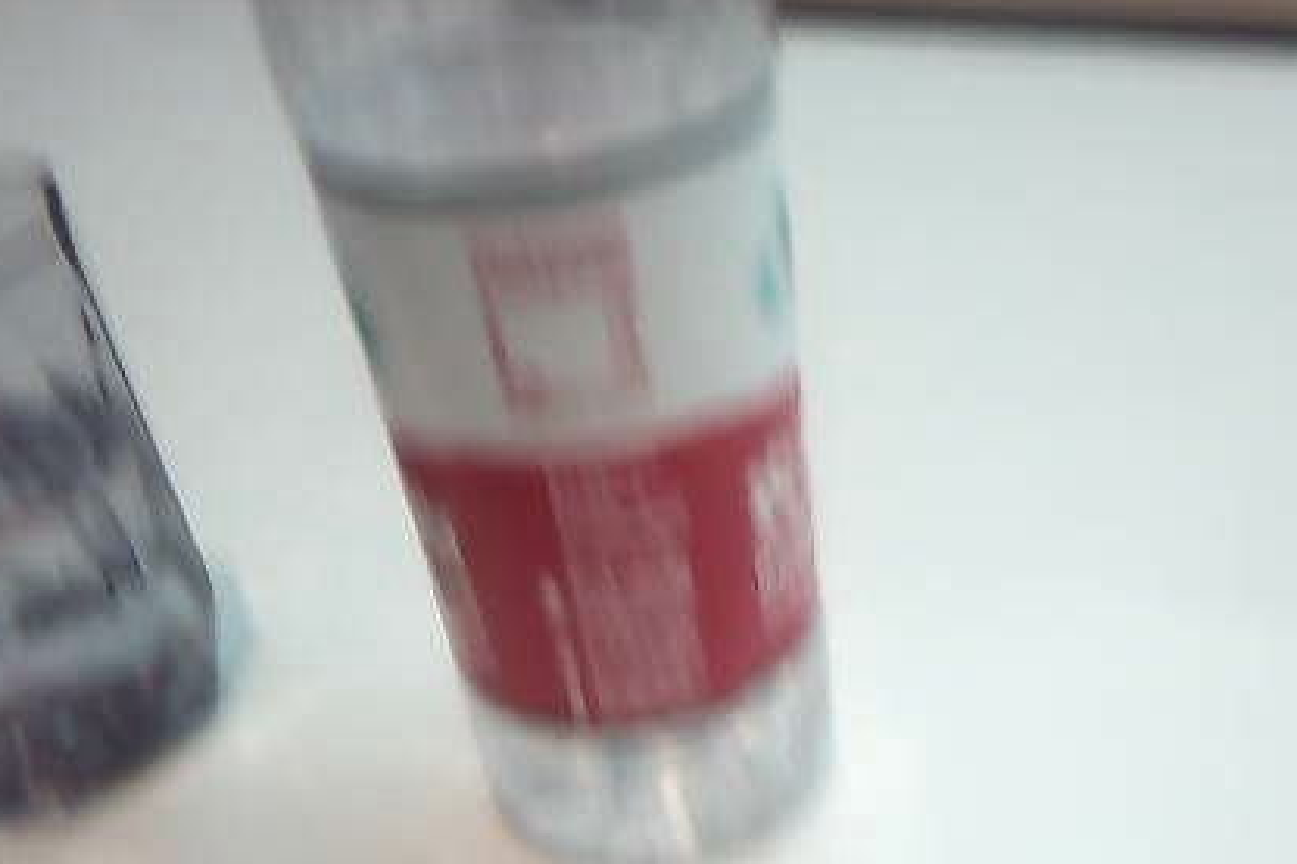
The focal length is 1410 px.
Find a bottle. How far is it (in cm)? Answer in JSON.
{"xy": [522, 76], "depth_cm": 14.9}
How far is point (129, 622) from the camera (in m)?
0.26
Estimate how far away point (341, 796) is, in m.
0.26
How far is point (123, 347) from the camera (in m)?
0.42
